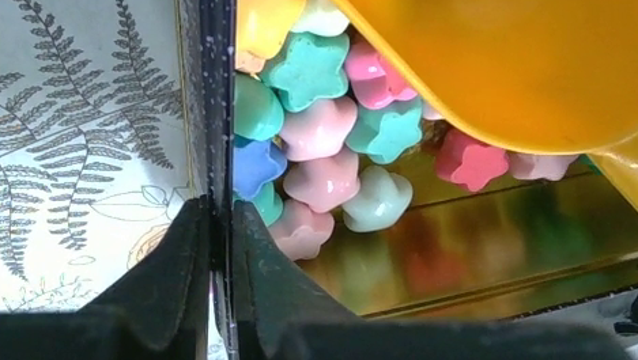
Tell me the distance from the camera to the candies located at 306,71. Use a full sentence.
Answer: The camera sees the candies located at 306,71 at a depth of 137 millimeters.
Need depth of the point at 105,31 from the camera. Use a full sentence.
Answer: The range from the camera to the point at 105,31 is 140 millimeters.
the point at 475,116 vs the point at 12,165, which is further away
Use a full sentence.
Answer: Between the point at 475,116 and the point at 12,165, the more distant from the lens is the point at 12,165.
